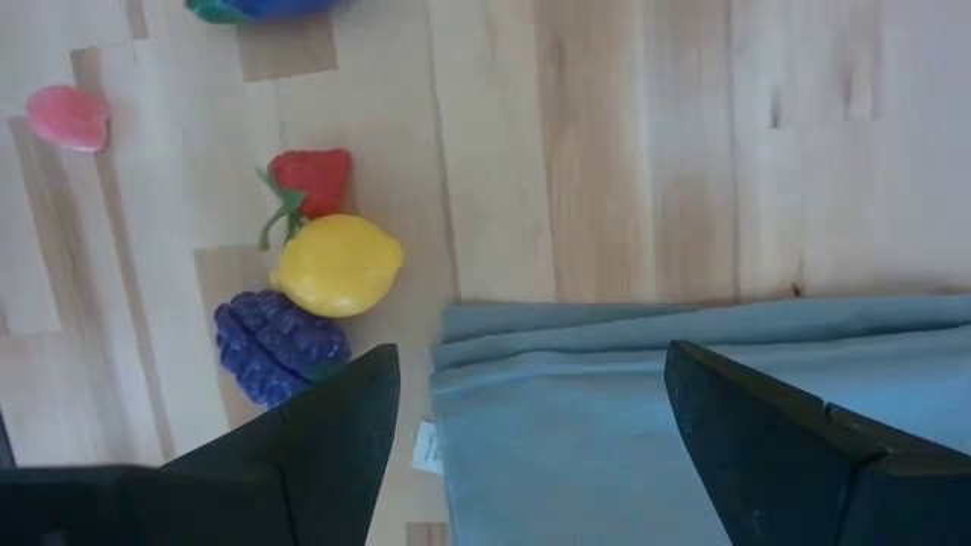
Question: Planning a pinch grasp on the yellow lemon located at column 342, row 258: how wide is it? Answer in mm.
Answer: 45 mm

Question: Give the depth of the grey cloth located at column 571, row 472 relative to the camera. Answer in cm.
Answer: 22 cm

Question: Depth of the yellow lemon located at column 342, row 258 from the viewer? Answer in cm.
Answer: 20 cm

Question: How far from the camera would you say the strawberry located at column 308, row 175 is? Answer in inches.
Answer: 8 in

